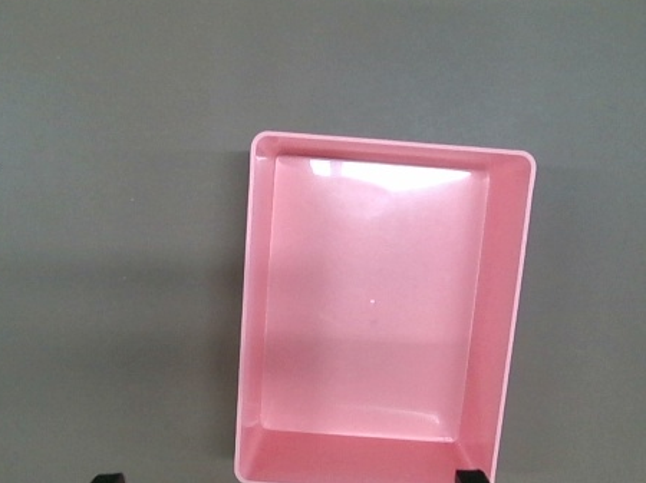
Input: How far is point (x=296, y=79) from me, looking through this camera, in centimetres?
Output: Around 56.5 centimetres.
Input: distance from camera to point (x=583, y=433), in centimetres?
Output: Around 59.2 centimetres.
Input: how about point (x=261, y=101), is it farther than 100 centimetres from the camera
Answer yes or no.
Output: No.
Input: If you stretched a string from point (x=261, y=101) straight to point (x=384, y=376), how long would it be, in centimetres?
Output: Around 31.4 centimetres.
